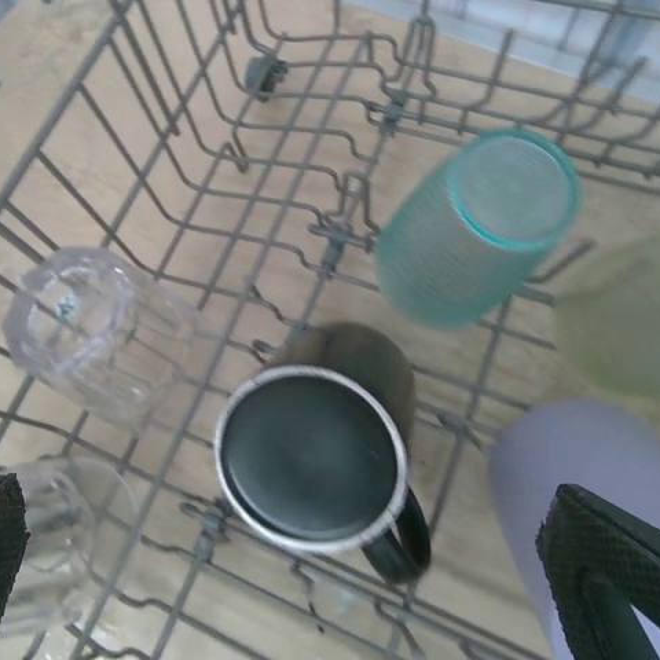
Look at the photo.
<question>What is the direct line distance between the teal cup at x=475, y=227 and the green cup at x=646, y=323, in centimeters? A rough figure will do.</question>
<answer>About 8 cm.</answer>
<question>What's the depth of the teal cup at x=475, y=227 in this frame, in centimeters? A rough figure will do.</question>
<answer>About 22 cm.</answer>
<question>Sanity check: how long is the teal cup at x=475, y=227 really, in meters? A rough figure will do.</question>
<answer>About 0.11 m.</answer>
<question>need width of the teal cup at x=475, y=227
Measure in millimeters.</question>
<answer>About 62 mm.</answer>
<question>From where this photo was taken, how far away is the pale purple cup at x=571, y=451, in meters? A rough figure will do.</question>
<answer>About 0.22 m.</answer>
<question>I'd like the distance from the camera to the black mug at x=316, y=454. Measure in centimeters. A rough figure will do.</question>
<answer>About 22 cm.</answer>
